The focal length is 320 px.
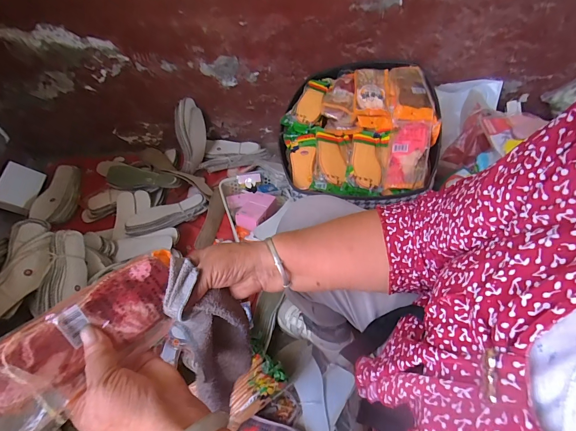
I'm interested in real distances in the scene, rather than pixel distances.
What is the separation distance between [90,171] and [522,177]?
4.156 feet

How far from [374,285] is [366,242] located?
0.06 meters

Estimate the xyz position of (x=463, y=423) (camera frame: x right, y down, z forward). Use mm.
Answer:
(109, 130, 199)

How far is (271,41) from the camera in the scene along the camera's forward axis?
942mm

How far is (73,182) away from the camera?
1089mm

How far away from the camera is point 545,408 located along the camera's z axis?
0.551ft

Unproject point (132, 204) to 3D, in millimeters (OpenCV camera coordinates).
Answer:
(-481, -34, 989)

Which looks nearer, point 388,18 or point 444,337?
point 444,337

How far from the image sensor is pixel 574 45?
3.367ft

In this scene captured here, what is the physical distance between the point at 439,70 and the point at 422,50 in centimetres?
10.3

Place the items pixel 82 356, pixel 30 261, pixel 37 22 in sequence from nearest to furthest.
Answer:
1. pixel 82 356
2. pixel 30 261
3. pixel 37 22

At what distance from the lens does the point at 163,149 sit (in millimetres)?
1212

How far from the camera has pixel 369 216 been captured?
0.38 m

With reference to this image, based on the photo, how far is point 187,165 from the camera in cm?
108.3

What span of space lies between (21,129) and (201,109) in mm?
605

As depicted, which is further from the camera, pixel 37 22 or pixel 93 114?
pixel 93 114

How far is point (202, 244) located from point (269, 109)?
1.745 ft

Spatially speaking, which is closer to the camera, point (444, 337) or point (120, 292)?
point (444, 337)

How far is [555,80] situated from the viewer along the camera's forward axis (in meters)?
1.14

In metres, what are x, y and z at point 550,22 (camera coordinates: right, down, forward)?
(0.786, -0.580, 0.955)

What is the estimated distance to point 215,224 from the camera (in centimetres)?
95.9

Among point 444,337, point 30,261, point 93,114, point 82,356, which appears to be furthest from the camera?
point 93,114

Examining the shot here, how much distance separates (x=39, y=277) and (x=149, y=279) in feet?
2.08
